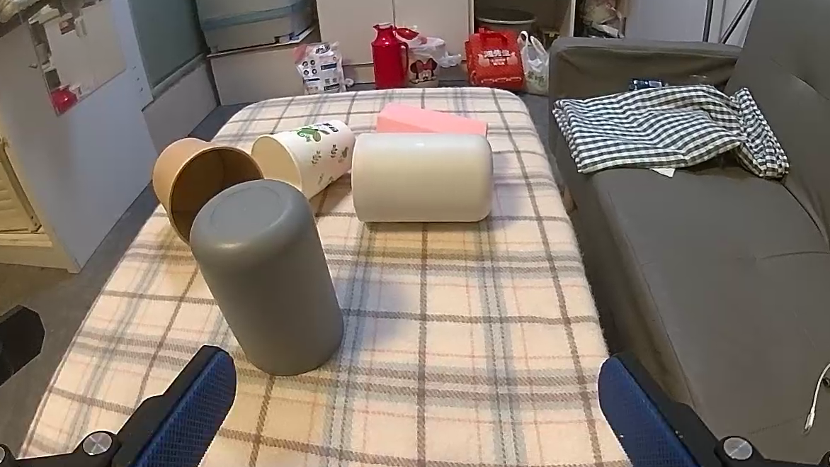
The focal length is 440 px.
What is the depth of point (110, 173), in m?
1.24
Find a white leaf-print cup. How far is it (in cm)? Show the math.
Location: (306, 154)
Opposite edges: (299, 128), (314, 197)
Apparent span = √((314 − 299)² + (197 − 128)²) = 71 px
True span ≈ 6.1 cm
Distance = focal length × true span ÷ apparent span = 440 × 6.1 ÷ 71 = 37.8 cm
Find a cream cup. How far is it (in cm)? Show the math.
Location: (423, 174)
Opposite edges: (351, 177), (493, 177)
Apparent span = 493 − 351 = 142 px
True span ≈ 10.4 cm
Distance = focal length × true span ÷ apparent span = 440 × 10.4 ÷ 142 = 32.2 cm
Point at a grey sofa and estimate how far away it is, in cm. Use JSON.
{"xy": [773, 211], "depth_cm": 65.2}
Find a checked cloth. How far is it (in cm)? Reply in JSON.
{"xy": [666, 136], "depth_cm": 80.1}
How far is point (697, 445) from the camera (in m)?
0.06
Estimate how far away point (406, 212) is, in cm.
33.1
